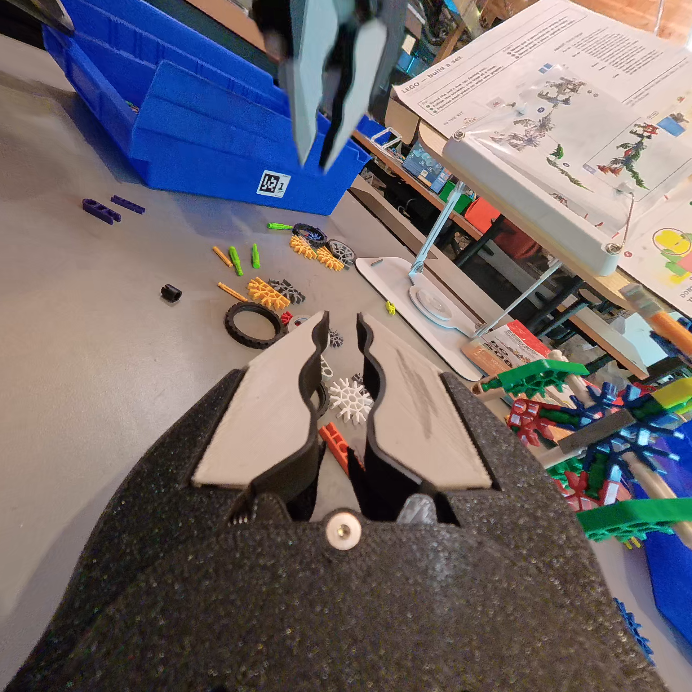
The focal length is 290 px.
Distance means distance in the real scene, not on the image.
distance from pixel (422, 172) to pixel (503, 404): 197.4 centimeters
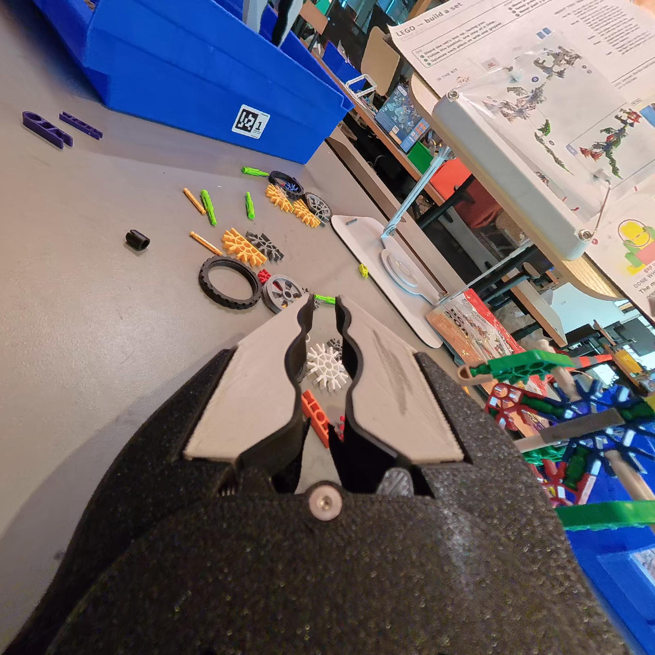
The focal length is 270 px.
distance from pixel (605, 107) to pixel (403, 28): 24.0 centimeters
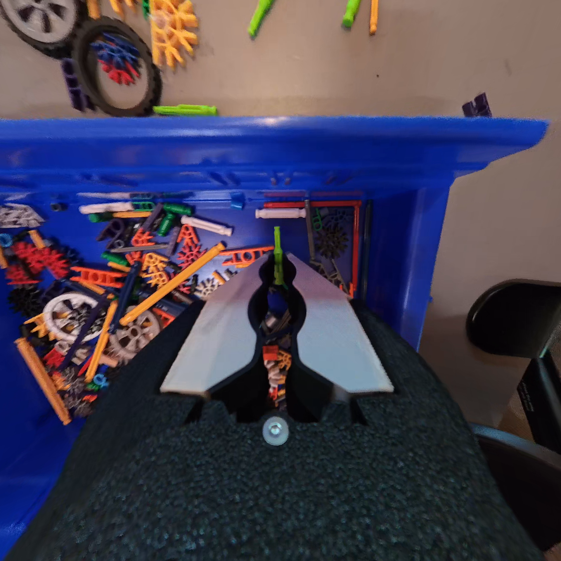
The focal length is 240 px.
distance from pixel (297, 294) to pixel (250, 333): 2.9 centimeters
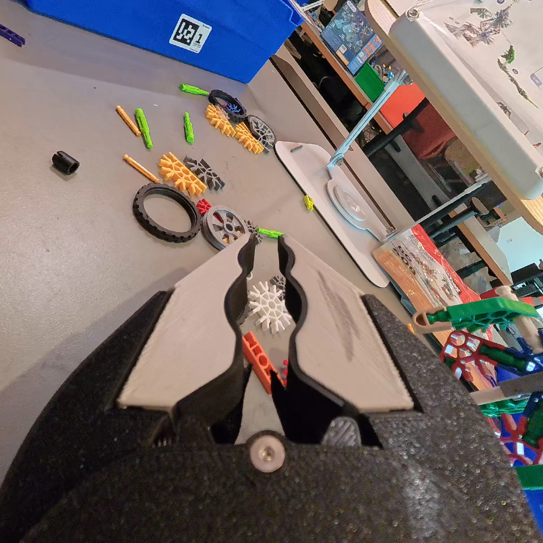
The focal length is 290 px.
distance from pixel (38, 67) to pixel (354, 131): 33.3 centimeters
